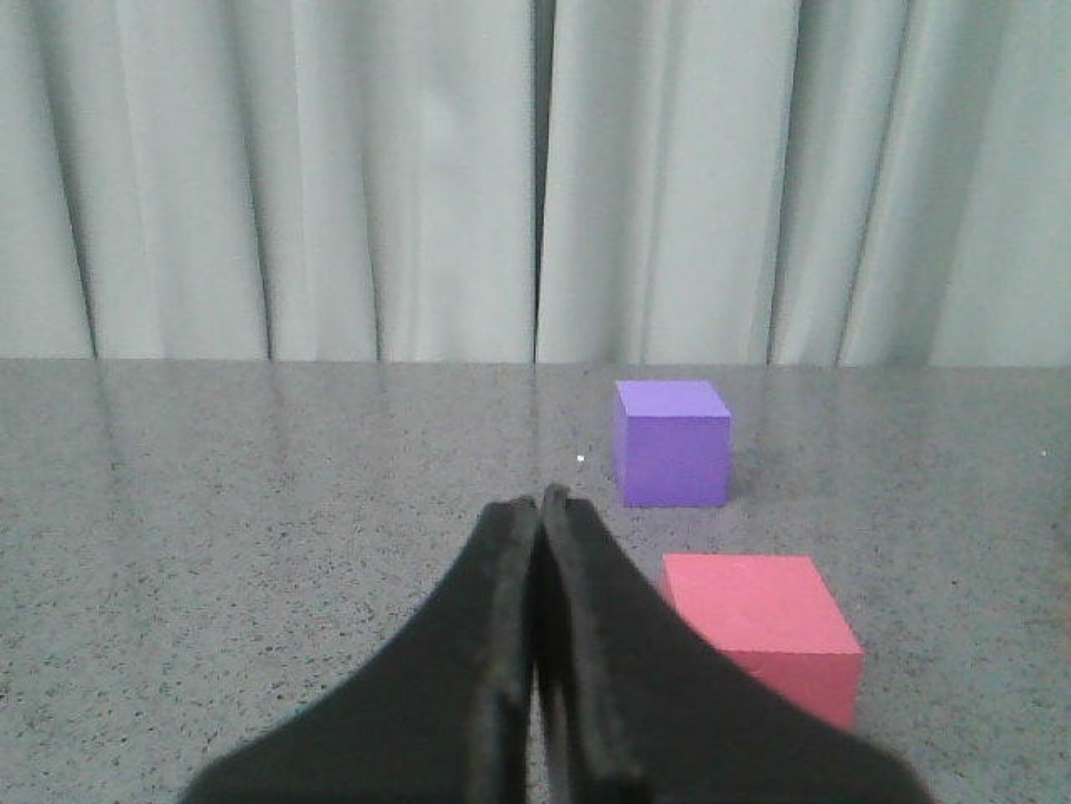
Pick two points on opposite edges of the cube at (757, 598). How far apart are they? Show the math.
Real span ≈ 7.3 cm
Edges: (700, 554), (858, 678)
Span in pixels = √((858 − 700)² + (678 − 554)²) = 201 px
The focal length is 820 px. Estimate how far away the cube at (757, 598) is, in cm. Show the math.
Distance from the camera = focal length × real span / span in pixels = 820 × 7.3 / 201 = 29.8 cm
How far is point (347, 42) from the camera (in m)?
0.674
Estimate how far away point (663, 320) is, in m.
0.750
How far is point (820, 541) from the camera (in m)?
0.461
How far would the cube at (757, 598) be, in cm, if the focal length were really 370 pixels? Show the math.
Distance from the camera = focal length × real span / span in pixels = 370 × 7.3 / 201 = 13.4 cm
